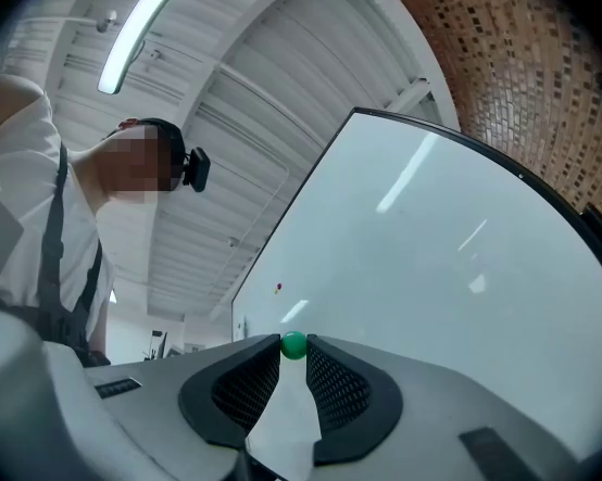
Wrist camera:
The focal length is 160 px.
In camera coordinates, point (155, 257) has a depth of 2.08 meters.
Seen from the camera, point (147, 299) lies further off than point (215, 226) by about 0.43 meters.
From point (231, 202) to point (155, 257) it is 1.64 meters.
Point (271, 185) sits 1.86 meters from the camera.
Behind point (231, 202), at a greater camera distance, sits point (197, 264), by 0.55 meters.
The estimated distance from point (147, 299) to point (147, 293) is 0.31 meters.
